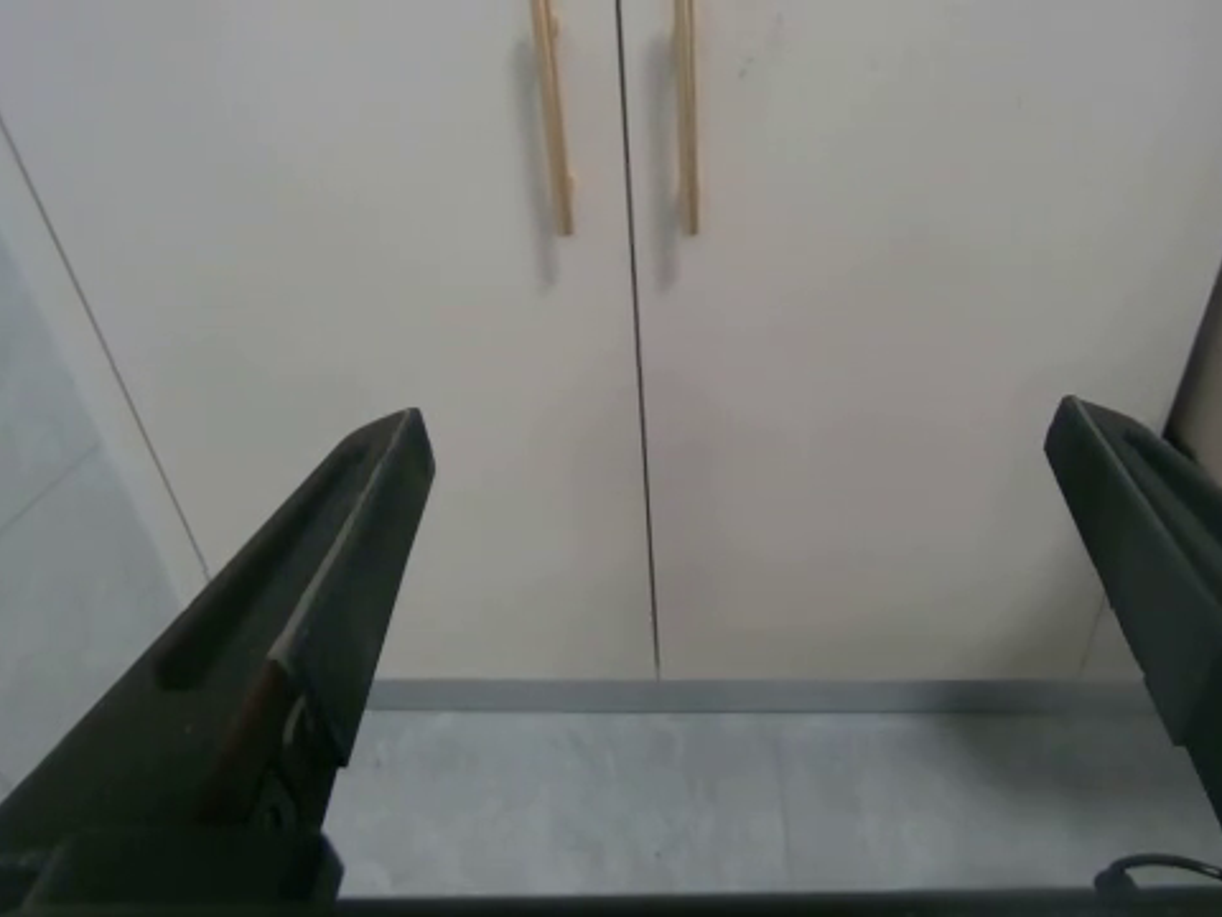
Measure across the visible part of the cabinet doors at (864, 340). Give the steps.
True size ≈ 38.9 cm
Opposite edges: (642, 340), (1192, 340)
Apparent size = 1192 - 642 = 550 px
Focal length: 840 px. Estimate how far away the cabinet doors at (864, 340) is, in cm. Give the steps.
Distance from the camera = focal length · true size / apparent size = 840 · 38.9 / 550 = 59.4 cm
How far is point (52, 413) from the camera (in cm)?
60.5
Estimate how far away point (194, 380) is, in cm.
61.8
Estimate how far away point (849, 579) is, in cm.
72.0
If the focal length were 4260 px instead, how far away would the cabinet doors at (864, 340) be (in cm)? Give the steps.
Distance from the camera = focal length · true size / apparent size = 4260 · 38.9 / 550 = 301.3 cm
